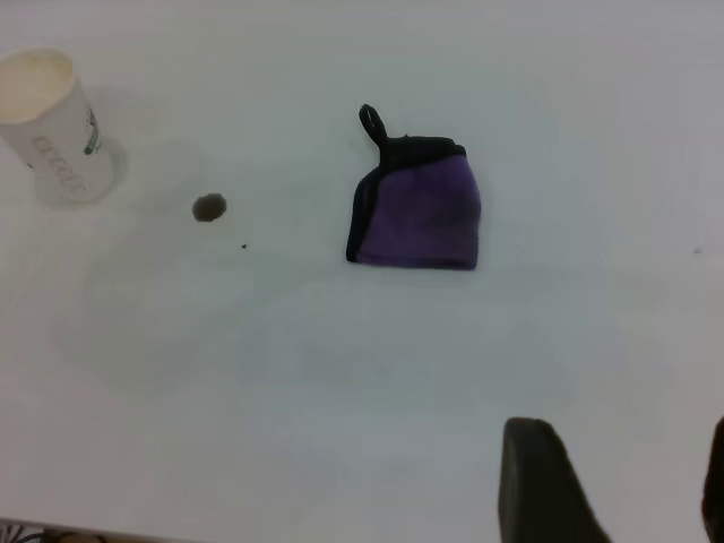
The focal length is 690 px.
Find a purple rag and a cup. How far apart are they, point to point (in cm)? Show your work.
Purple rag: pixel (415, 209), depth ≈ 57.1 cm
Cup: pixel (49, 123), depth ≈ 53.9 cm
Gap in the image plane ≈ 29.5 cm
Depth gap = 57.1 − 53.9 = 3.2 cm
Distance = √(gap in the image plane² + depth gap²) = √(29.5² + 3.2²) = 29.7 cm
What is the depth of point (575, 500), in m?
0.10
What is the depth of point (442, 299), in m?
0.54
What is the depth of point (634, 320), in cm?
51.8
